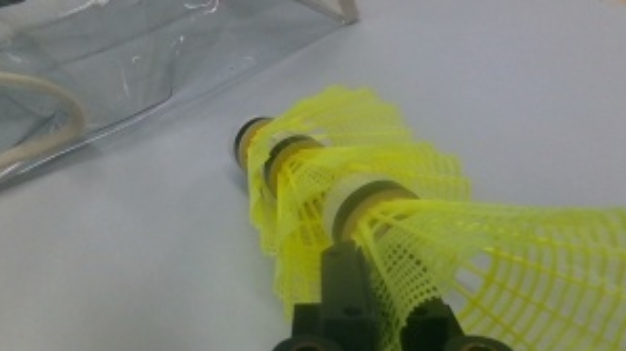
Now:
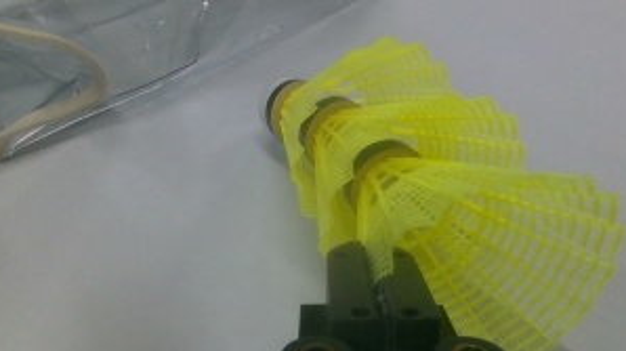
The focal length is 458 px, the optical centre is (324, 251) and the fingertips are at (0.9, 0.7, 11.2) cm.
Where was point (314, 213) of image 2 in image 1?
[274, 251]
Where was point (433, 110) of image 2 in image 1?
[388, 149]
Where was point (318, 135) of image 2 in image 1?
[280, 174]
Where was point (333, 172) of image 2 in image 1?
[290, 212]
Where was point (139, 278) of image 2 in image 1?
[113, 311]
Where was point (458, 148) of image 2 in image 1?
[414, 183]
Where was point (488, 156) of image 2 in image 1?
[439, 193]
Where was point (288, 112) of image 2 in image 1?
[254, 150]
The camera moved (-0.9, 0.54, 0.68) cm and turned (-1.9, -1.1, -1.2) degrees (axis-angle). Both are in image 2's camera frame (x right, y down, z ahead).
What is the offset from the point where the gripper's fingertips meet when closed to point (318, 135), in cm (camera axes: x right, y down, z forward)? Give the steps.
In image 1: (280, 174)
Lens distortion: small
Corrected for the turn = (280, 174) rotated by (1.9, 1.1, 1.2) degrees = (290, 158)
Disparity in x = 290 - 318 = -28 px
Pixels from centre = 290 - 324 = -34 px
Depth = (focal length * move right - pixels from centre * move ahead) / disparity = (458 * (-0.9) - (-34) * 0.68) / (-28) = (-412.2 - (-23.12)) / (-28) = -389.08 / (-28) = 13.9 cm
Right of the camera = (x - centre x) * depth / focal length = (318 - 324) * 13.9 / 458 = -0.2 cm
Down from the camera = (y - centre y) * depth / focal length = (135 - 251) * 13.9 / 458 = -3.5 cm
Offset = (right, down, depth) - fingertips = (-0.2, -3.5, 13.9) - (0.9, 0.7, 11.2) = (-1.1, -4.2, 2.7) cm
Between the fingers? no
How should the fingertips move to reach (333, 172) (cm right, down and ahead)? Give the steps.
In image 1: (290, 212)
Lens distortion: small
Corrected for the turn = (290, 212) rotated by (1.9, 1.1, 1.2) degrees = (300, 196)
Disparity in x = 300 - 333 = -33 px
Pixels from centre = 300 - 324 = -24 px
Depth = (focal length * move right - pixels from centre * move ahead) / disparity = (458 * (-0.9) - (-24) * 0.68) / (-33) = (-412.2 - (-16.32)) / (-33) = -395.88 / (-33) = 12.0 cm
Right of the camera = (x - centre x) * depth / focal length = (333 - 324) * 12.0 / 458 = 0.2 cm
Down from the camera = (y - centre y) * depth / focal length = (172 - 251) * 12.0 / 458 = -2.1 cm
Offset = (right, down, depth) - fingertips = (0.2, -2.1, 12.0) - (0.9, 0.7, 11.2) = (-0.7, -2.8, 0.8) cm
Between the fingers? no
